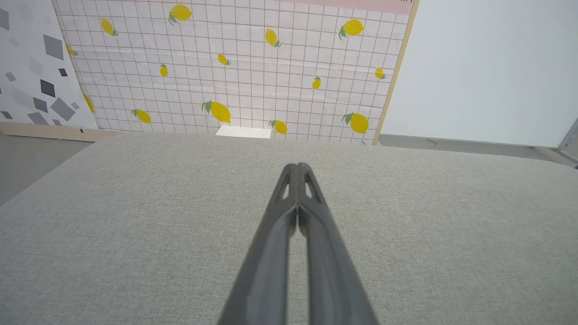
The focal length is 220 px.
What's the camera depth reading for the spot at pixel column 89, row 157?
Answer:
37.8 centimetres
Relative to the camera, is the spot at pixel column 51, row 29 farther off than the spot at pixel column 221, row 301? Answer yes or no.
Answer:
Yes
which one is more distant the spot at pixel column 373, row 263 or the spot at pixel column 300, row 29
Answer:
The spot at pixel column 300, row 29
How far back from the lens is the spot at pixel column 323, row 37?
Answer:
78.2 centimetres
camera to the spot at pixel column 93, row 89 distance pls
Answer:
90.6 centimetres
